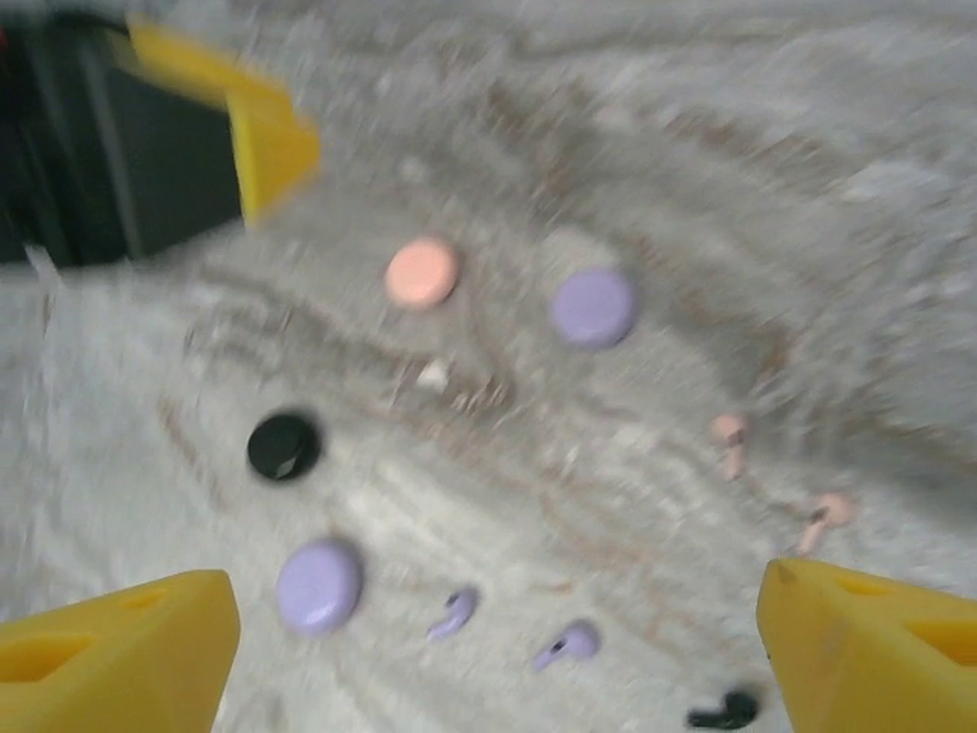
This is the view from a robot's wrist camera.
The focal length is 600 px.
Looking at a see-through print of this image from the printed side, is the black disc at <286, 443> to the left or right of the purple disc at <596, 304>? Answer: Left
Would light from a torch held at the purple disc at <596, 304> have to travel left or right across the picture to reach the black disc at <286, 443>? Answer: Left
